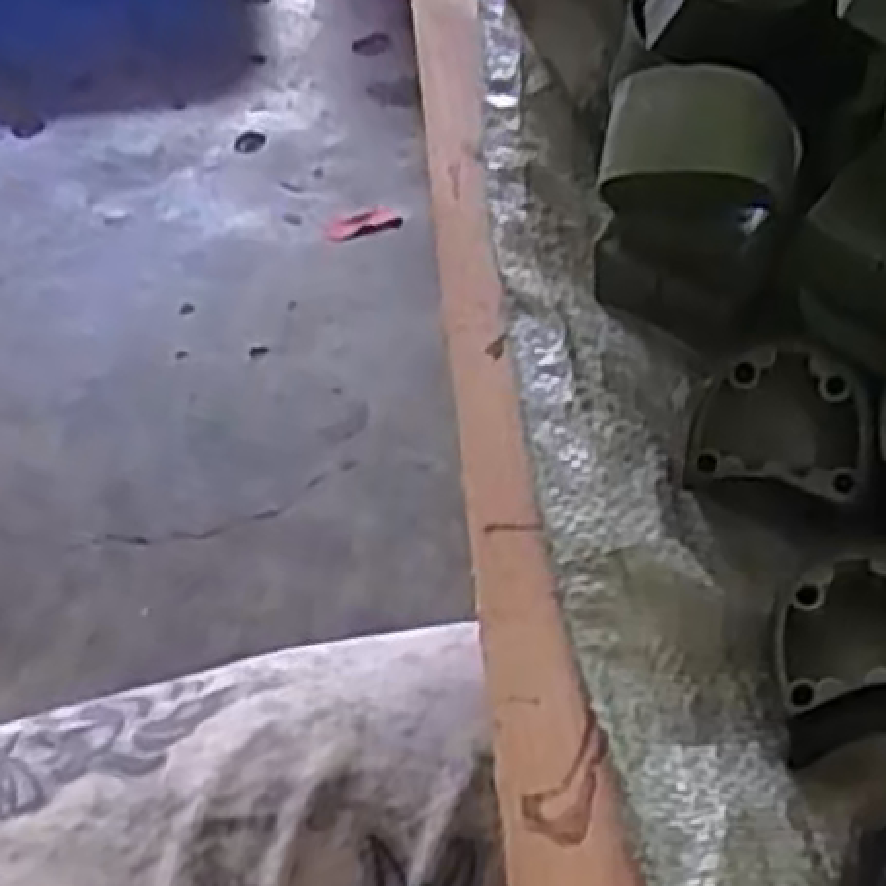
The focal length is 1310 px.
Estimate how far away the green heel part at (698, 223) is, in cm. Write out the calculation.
Opposite edges: (698, 65), (698, 346)
Physical size ~ 7.5 cm
Apparent size = 346 - 65 = 281 px
Depth = focal length * physical size / apparent size = 1310 * 7.5 / 281 = 35.0 cm
